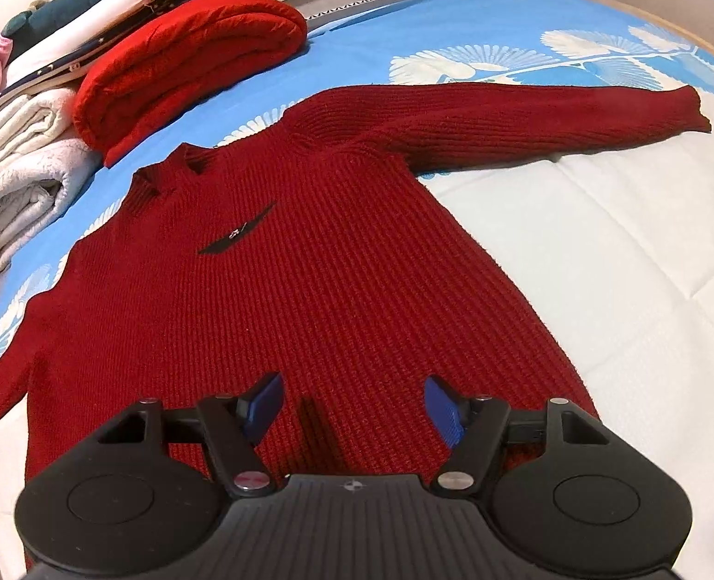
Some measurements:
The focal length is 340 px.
| depth reading for the spot at <621, 283> | 6.9 in |
| the spot at <454, 323> observed depth | 7.1 in |
| the spot at <548, 360> camera distance | 6.0 in |
| the spot at <524, 313> camera distance | 6.8 in |
| distance between the spot at <454, 323> and the spot at <524, 313> | 1.6 in |
| 3D distance between the spot at <339, 267> and the spot at <548, 360> | 5.4 in |
| the spot at <339, 267> range from camera | 8.7 in |
| true distance the spot at <315, 49> to the spot at <285, 339> | 27.7 in |
